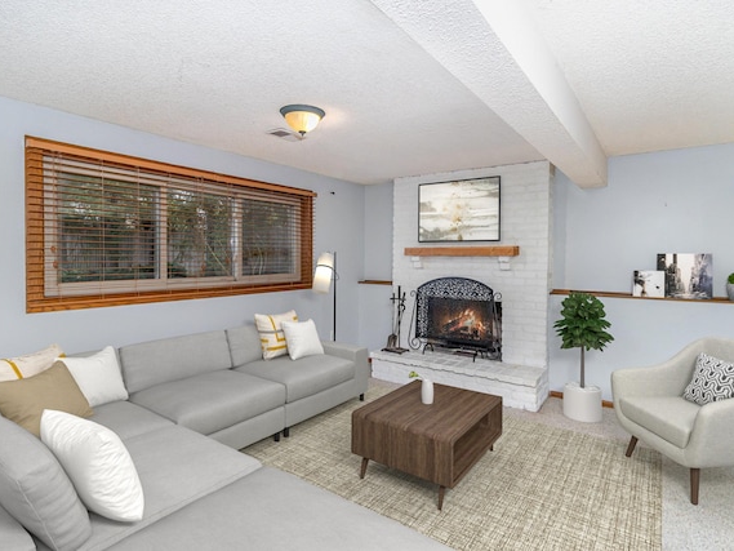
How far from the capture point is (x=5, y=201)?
272cm

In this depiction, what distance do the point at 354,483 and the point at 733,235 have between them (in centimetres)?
388

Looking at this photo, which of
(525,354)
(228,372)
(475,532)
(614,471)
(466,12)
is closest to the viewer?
(466,12)

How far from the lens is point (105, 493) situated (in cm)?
146

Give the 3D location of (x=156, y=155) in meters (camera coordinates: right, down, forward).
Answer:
(-1.76, -1.01, 3.47)

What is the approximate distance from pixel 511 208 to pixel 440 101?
208 centimetres

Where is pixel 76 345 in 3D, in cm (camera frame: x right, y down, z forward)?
(-212, 51, 304)

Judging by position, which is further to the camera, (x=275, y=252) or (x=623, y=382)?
(x=275, y=252)

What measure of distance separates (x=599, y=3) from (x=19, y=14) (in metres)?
2.39

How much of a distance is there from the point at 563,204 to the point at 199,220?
12.2 ft

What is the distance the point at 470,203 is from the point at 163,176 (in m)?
3.10

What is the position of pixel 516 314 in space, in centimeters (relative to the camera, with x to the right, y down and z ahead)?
(160, 41, 431)

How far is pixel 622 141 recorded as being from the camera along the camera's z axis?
136 inches

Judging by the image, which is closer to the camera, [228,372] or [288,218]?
[228,372]

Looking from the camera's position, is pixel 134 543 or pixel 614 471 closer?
pixel 134 543

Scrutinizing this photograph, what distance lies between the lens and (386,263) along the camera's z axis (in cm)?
555

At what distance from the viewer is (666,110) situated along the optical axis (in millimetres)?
2714

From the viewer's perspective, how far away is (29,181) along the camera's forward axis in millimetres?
2802

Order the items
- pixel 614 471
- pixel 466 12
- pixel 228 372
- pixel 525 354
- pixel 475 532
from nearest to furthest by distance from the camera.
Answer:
pixel 466 12, pixel 475 532, pixel 614 471, pixel 228 372, pixel 525 354

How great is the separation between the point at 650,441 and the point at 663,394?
509mm

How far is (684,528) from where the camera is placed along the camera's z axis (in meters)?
2.14

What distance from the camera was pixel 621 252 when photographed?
13.4 feet

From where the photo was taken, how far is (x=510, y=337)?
4346 millimetres
